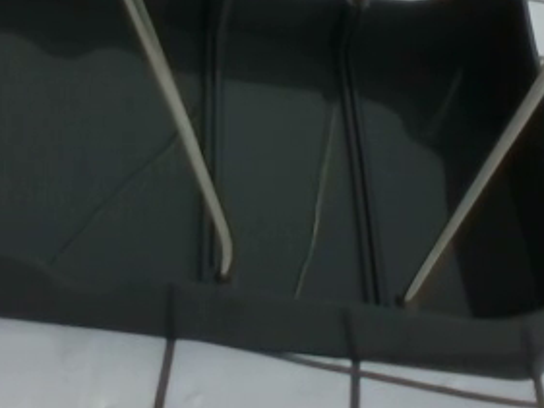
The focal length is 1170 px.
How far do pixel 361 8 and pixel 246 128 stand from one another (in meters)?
0.060

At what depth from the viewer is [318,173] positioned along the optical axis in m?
0.358

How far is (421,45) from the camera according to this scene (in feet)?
1.303

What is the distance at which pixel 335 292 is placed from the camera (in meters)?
0.325

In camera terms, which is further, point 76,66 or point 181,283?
point 76,66

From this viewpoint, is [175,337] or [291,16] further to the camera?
[291,16]

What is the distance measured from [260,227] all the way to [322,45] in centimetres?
8.7

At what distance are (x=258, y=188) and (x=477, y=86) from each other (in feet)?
0.297

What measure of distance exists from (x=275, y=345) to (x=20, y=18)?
15.0cm

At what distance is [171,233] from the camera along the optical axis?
1.078 feet

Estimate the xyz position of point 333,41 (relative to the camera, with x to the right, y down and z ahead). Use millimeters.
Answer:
(21, -55, 397)

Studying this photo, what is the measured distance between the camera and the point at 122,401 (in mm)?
288

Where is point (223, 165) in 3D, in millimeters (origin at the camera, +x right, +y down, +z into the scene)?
(-15, -12, 353)

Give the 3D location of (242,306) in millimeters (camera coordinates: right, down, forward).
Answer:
(-7, 26, 292)

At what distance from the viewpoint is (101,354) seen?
296mm

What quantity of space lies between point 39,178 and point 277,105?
0.278ft

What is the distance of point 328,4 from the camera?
1.279ft

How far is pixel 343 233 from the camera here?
13.47 inches

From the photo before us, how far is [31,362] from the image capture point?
29.0 cm

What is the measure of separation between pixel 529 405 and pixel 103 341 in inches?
4.42

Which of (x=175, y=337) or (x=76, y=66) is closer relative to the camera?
(x=175, y=337)
